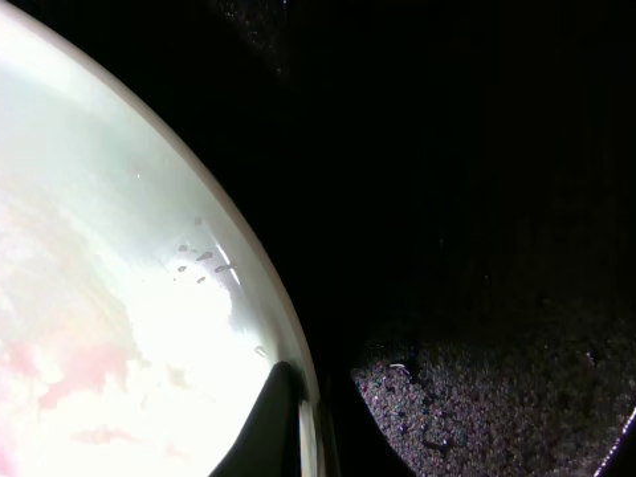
Estimate the distance that separates the point at [526, 392] and the black tray floor at pixel [513, 396]. Answer in a sentence. Between the point at [526, 392] and the black tray floor at pixel [513, 396], the distance is 0.3 cm.
How far is the black tray floor at pixel [513, 396] from me, looking through this camera? Answer in a sentence. The black tray floor at pixel [513, 396] sits 10.0 cm from the camera.
Depth reading at the point at [247, 290]? Answer in a sentence. Measured from the camera, the point at [247, 290] is 9.1 cm away.
What is the depth value of the plate at pixel [51, 265]? Answer in a sentence. The depth of the plate at pixel [51, 265] is 9.3 cm.
Say the depth of the point at [541, 98]. Answer in a sentence. The distance between the lens and the point at [541, 98] is 7.7 cm.
What's the camera depth reading for the point at [44, 431]? Answer in a sentence. In this image, the depth of the point at [44, 431] is roughly 11.0 cm.
The point at [502, 154]: more than 16 cm from the lens or not? No
